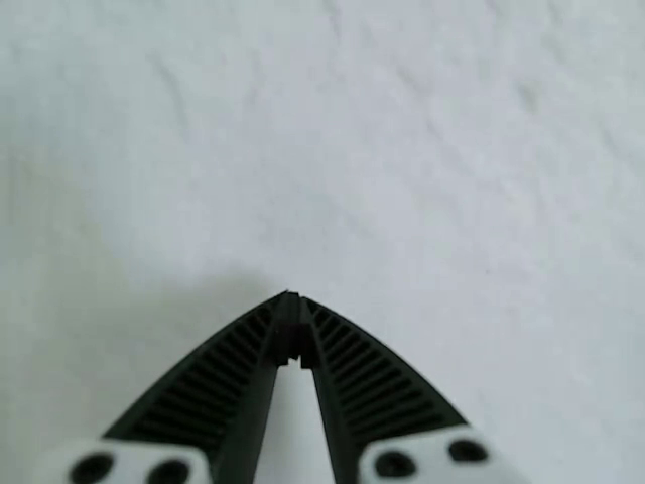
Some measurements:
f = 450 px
Guess how far the spot at (x=466, y=372) is from the lens. Answer: 142 millimetres.
How far is the spot at (x=85, y=372) from me, looking through this camera? Answer: 151 millimetres.
What's the distance from my viewpoint to the spot at (x=409, y=90)? Answer: 158 millimetres.
